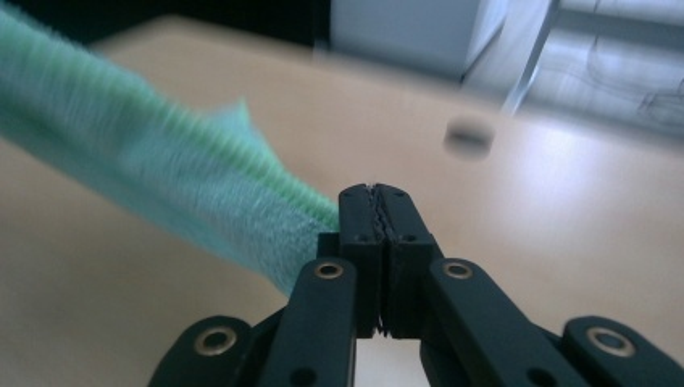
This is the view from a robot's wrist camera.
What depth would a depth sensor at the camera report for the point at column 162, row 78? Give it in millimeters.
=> 401 millimetres
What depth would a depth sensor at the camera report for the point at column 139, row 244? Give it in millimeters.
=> 248 millimetres
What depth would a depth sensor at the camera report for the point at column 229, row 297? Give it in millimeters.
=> 220 millimetres
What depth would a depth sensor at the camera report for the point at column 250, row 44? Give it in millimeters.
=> 456 millimetres
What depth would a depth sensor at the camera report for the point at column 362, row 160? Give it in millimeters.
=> 304 millimetres
